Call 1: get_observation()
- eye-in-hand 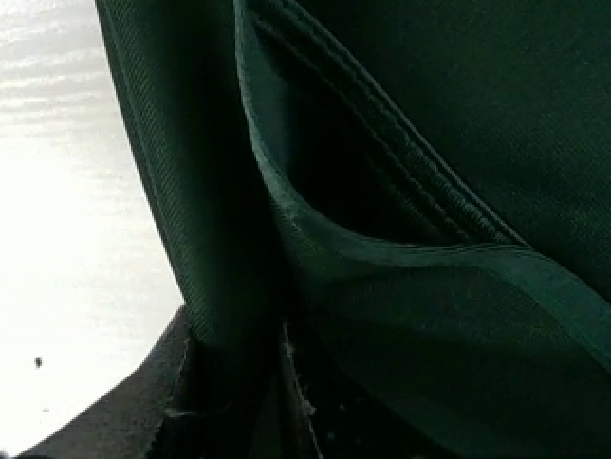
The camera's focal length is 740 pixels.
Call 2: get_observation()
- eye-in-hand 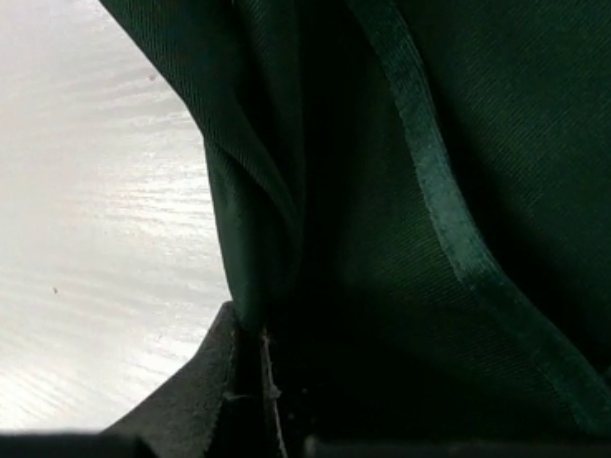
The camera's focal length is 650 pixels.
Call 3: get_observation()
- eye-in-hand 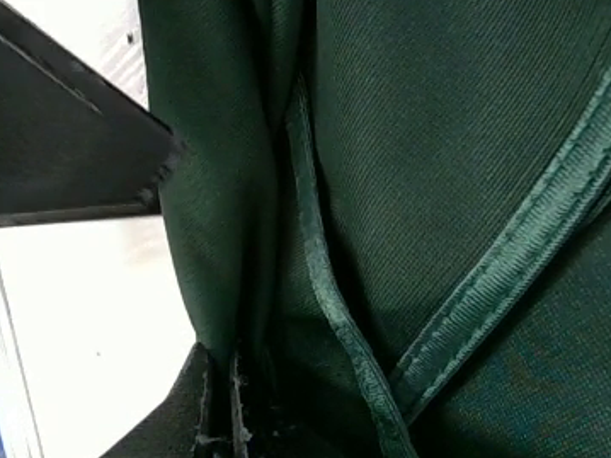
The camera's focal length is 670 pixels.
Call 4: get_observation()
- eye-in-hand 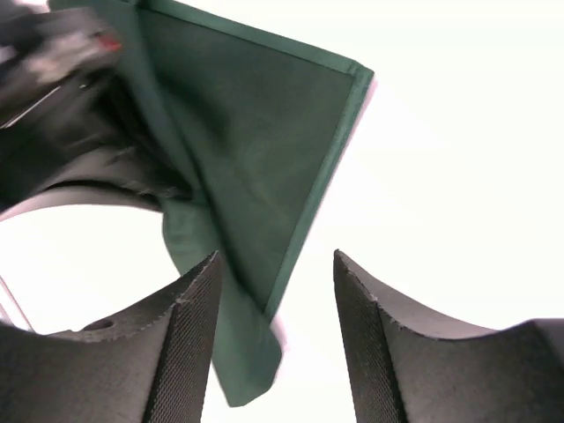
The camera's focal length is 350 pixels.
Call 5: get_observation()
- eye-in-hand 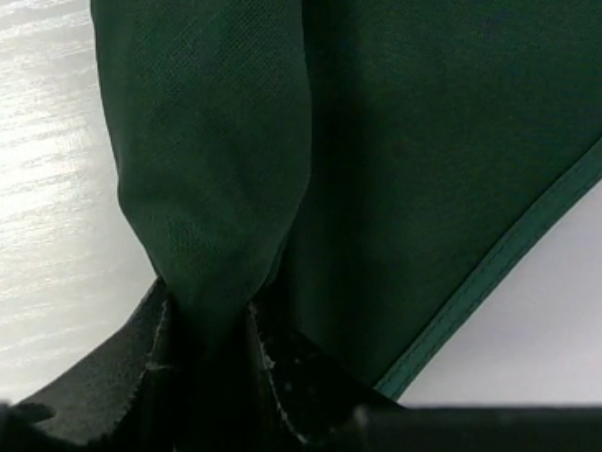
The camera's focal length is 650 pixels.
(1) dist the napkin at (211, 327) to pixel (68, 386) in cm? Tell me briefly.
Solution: Around 4.4 cm, point to point.
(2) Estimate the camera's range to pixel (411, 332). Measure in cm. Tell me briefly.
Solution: Looks like 16.8 cm.
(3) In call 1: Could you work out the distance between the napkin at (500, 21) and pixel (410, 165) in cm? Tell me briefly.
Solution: Somewhere around 2.7 cm.
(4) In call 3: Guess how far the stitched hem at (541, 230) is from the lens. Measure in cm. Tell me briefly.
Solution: About 9.1 cm.
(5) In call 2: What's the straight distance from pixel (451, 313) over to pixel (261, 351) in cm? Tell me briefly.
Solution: Looks like 3.5 cm.
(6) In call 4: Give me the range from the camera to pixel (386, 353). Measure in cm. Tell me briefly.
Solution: Roughly 7.7 cm.
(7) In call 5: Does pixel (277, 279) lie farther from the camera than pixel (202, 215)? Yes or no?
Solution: yes
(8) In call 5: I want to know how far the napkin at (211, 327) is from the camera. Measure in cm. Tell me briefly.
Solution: 12.6 cm or so.
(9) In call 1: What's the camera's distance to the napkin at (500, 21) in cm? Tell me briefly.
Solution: Estimated at 11.7 cm.
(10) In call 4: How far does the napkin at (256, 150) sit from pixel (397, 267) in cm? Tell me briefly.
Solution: About 11.2 cm apart.
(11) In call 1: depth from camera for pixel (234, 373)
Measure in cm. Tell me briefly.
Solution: Approximately 12.7 cm.
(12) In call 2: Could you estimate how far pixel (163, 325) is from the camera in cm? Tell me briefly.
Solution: I'd estimate 18.4 cm.
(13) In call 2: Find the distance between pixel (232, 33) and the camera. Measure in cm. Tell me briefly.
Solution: Close to 12.2 cm.
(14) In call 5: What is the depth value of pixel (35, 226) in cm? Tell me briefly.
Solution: The camera is 14.2 cm from pixel (35, 226).
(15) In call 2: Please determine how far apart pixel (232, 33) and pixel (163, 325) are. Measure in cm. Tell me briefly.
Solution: That's roughly 9.3 cm.
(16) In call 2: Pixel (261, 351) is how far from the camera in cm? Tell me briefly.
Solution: Depth: 12.1 cm.
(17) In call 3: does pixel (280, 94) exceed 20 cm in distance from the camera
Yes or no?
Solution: no
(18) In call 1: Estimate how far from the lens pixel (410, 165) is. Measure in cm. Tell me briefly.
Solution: About 12.7 cm.
